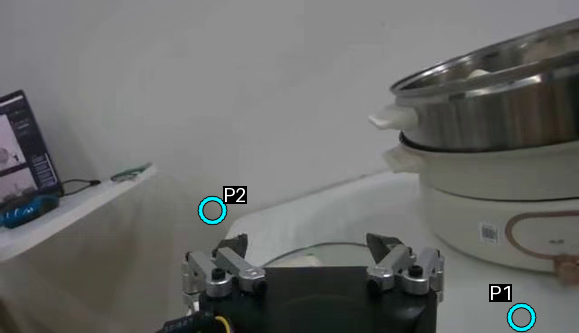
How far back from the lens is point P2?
Depth: 80cm.

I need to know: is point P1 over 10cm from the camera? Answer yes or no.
yes

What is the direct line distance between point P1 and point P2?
Estimated: 67cm.

